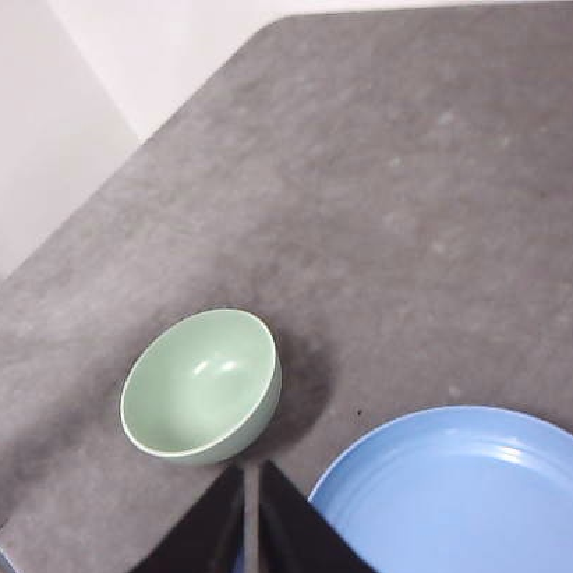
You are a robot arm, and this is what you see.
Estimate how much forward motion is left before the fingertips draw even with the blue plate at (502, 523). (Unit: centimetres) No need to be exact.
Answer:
20 centimetres
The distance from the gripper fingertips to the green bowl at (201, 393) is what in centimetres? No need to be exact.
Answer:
42 centimetres
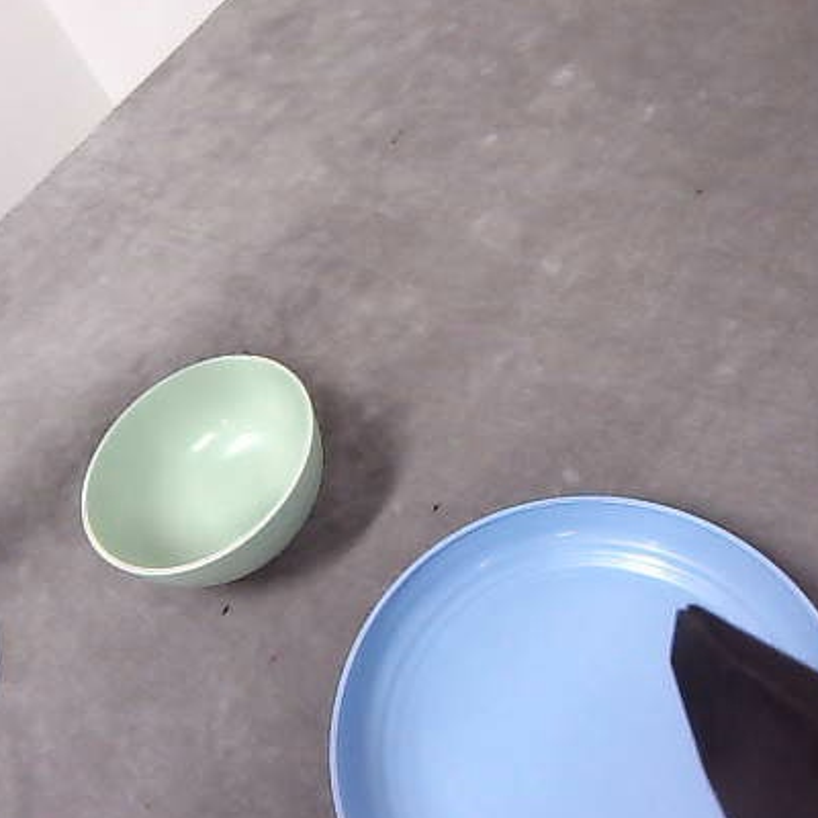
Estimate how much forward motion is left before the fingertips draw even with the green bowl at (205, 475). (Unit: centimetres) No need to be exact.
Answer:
39 centimetres
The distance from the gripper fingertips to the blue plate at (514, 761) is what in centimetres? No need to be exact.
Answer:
28 centimetres
